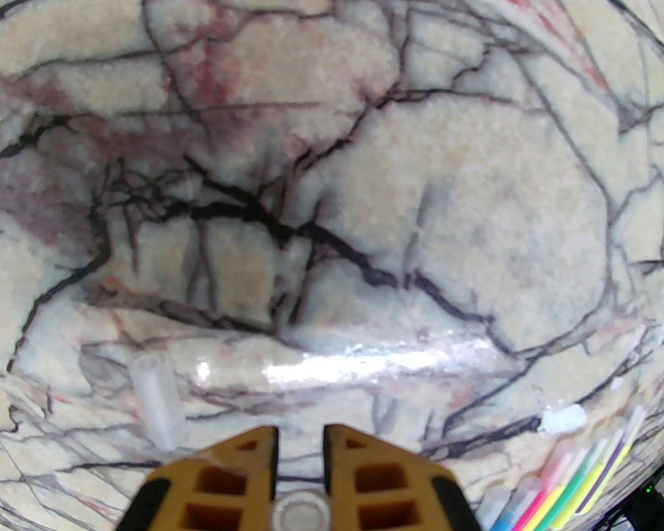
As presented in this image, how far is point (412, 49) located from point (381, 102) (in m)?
0.021

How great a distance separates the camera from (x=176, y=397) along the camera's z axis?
11.9 cm

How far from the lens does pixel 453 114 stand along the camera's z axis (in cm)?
10.4

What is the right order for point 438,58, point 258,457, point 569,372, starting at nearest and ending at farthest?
point 258,457, point 438,58, point 569,372

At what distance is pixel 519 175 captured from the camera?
0.372 feet

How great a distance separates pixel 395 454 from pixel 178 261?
8.1cm

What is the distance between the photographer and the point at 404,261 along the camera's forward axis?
11.6 cm

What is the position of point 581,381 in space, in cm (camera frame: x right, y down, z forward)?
(13.3, 6.1, 15.3)

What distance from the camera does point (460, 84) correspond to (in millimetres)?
101

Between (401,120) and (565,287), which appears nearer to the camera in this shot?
(401,120)

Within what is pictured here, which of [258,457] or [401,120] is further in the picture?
[401,120]

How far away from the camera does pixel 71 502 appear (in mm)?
138

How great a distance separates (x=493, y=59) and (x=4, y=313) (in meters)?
0.203

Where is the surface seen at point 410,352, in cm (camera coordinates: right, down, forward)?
(2.8, 3.0, 12.7)

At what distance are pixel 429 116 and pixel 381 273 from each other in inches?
2.00

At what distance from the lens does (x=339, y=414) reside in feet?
0.433

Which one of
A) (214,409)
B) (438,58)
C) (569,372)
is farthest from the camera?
(569,372)

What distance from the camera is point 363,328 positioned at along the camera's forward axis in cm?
12.2

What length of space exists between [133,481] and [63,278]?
104 millimetres

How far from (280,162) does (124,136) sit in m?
0.048

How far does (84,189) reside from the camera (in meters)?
0.094

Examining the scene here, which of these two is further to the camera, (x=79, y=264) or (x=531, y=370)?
(x=531, y=370)

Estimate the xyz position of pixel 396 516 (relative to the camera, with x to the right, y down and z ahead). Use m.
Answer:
(0.014, 0.051, 0.061)
